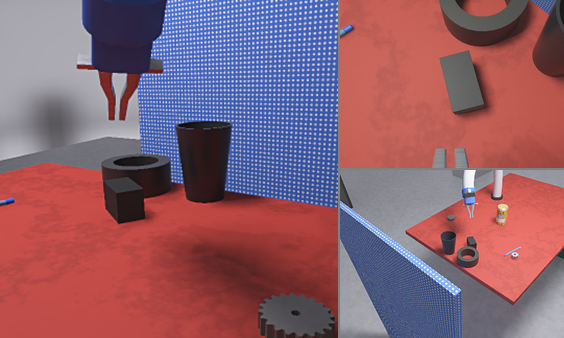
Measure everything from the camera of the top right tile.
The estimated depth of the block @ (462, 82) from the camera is 24 cm.
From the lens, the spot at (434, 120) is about 28 cm away.
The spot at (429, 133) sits 27 cm from the camera.
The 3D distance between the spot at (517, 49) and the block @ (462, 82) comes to 11 cm.
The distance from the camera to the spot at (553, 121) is 26 cm.
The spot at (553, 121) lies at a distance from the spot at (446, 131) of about 14 cm.
